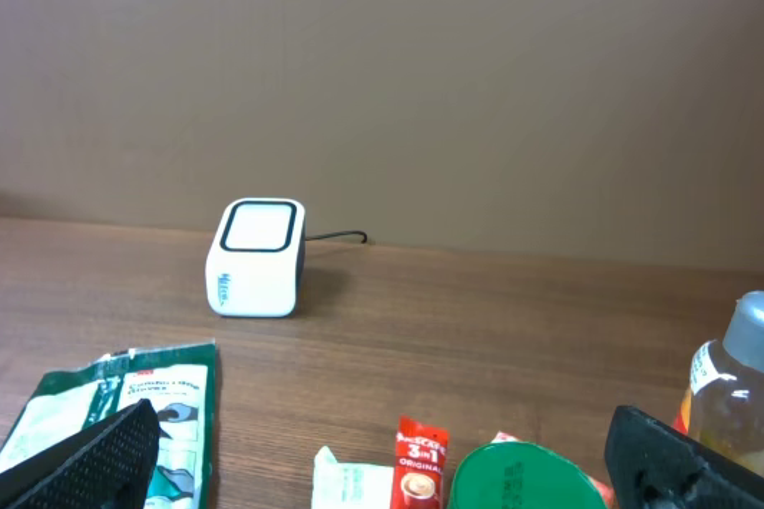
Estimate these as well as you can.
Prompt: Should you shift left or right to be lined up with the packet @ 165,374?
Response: left

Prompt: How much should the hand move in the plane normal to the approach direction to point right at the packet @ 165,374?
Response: 0.170 m left, then 0.161 m down

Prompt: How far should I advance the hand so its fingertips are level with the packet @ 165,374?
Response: 0.215 m

